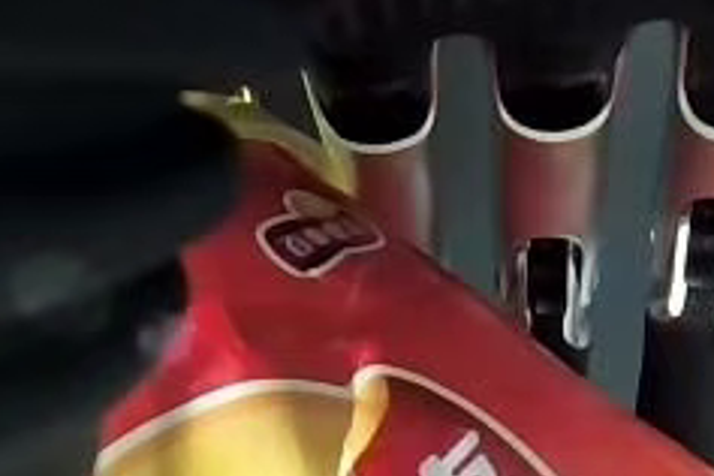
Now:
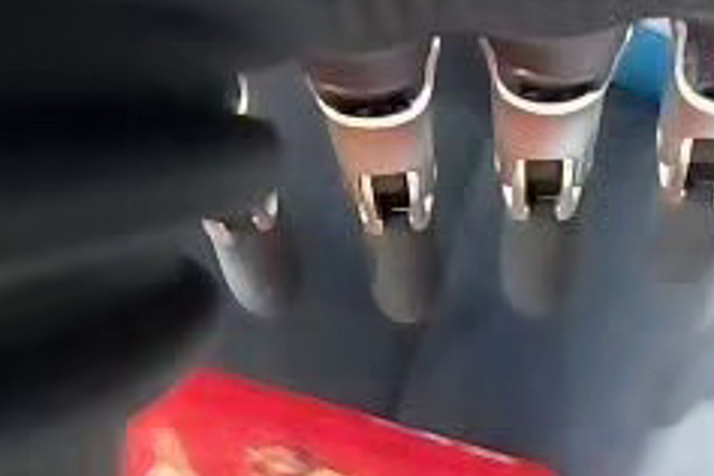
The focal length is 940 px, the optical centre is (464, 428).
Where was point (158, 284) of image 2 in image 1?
on the gripper
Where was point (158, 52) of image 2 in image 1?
on the gripper
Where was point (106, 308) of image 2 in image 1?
on the gripper
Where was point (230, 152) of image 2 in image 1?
on the gripper
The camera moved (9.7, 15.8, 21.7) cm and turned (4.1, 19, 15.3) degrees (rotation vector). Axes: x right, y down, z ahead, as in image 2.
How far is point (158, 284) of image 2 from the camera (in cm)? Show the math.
Match in image 1: it moves with the camera, so can't triangulate
Estimated depth ≈ 6.3 cm
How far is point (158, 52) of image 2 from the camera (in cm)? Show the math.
Match in image 1: it moves with the camera, so can't triangulate
Estimated depth ≈ 5.5 cm
